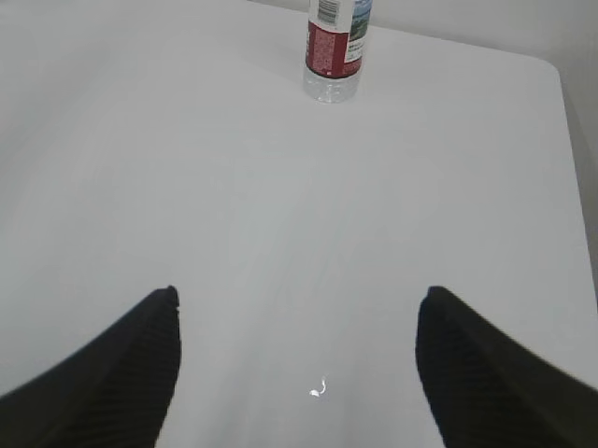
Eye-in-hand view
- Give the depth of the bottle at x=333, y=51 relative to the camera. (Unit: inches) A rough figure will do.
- 19 inches.
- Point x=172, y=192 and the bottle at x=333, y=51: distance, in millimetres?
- 218 millimetres.
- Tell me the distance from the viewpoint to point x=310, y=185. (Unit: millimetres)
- 441 millimetres.
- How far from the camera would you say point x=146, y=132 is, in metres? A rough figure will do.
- 0.47 metres.
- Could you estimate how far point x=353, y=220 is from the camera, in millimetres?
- 418 millimetres.
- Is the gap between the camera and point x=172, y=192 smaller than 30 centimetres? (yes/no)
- No.
